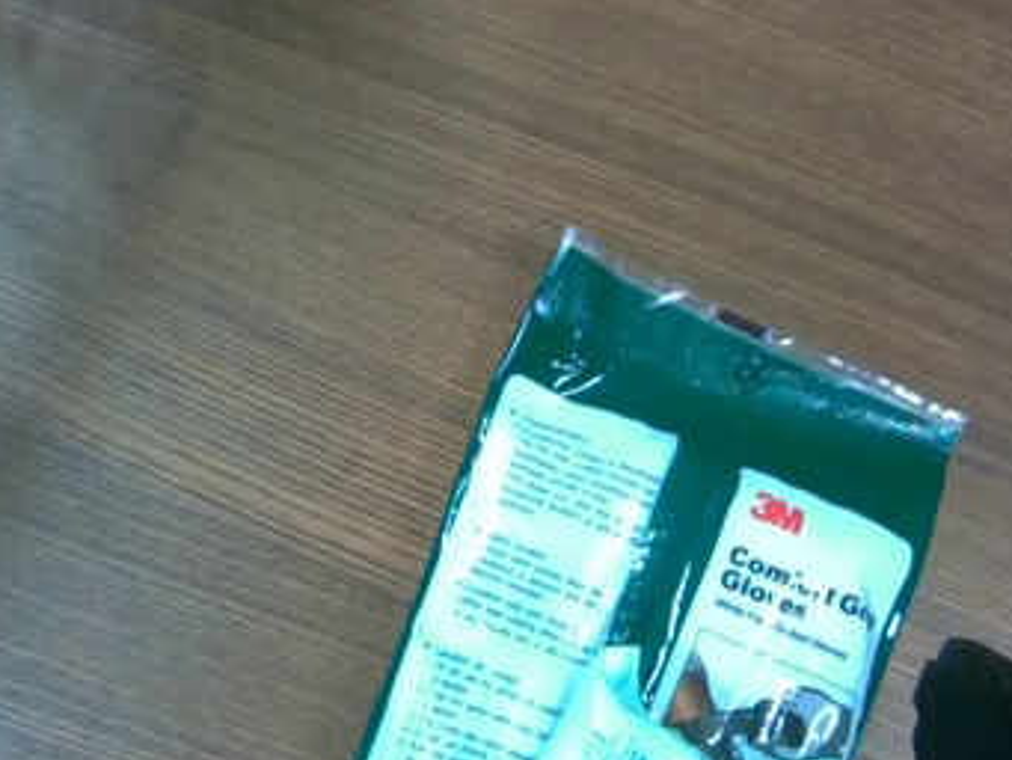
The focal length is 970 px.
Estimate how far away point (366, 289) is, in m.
0.286
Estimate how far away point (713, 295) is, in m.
0.295
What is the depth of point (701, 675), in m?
0.263
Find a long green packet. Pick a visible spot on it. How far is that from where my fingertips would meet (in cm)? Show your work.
Where the fingertips would meet: at (409, 702), depth ≈ 9.5 cm
Long green packet: at (690, 521), depth ≈ 26.8 cm
Forward = object depth - fingertip depth = 26.8 - 9.5 = 17.3 cm
Right of the fingertips ≈ 7.6 cm
Down from the fingertips ≈ 1.1 cm
Straight-line distance = sqrt(forward^2 + right^2 + down^2) = sqrt(17.3^2 + 7.6^2 + 1.1^2) = 18.9 cm
